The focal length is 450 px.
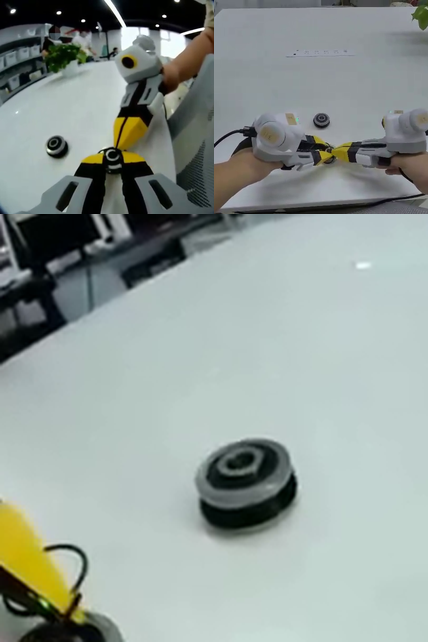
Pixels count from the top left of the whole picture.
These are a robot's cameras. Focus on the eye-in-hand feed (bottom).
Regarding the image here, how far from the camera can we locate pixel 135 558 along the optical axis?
180mm

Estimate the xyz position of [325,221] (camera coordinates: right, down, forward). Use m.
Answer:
(0.264, -0.412, 0.847)

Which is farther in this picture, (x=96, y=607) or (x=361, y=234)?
(x=361, y=234)

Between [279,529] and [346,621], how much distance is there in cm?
5.3

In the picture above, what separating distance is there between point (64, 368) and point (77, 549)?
0.327 metres

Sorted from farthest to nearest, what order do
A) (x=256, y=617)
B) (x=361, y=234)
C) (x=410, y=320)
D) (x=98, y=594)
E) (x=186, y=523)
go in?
(x=361, y=234) → (x=410, y=320) → (x=186, y=523) → (x=98, y=594) → (x=256, y=617)

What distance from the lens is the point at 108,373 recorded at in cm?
41.0

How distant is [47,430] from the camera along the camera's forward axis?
13.07 inches

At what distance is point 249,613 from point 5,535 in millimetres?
86

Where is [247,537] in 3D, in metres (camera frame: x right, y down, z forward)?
(0.015, 0.042, 0.175)

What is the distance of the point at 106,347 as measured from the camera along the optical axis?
0.497 meters

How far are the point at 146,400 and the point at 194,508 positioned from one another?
142mm

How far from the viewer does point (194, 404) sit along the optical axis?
0.293m

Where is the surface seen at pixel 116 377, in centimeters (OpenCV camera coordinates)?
(-8.5, -4.5, 38.9)

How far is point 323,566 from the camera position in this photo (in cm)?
15.1

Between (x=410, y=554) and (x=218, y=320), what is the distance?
1.124 feet

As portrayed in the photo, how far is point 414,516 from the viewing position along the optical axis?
157 mm

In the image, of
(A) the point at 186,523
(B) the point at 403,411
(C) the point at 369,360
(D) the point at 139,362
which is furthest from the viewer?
(D) the point at 139,362

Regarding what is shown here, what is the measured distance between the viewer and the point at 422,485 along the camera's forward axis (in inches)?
6.69

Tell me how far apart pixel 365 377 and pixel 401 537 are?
128 mm

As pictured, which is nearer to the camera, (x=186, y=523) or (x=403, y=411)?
(x=186, y=523)

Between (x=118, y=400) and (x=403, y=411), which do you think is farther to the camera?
(x=118, y=400)

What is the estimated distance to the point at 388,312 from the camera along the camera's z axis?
1.096 ft
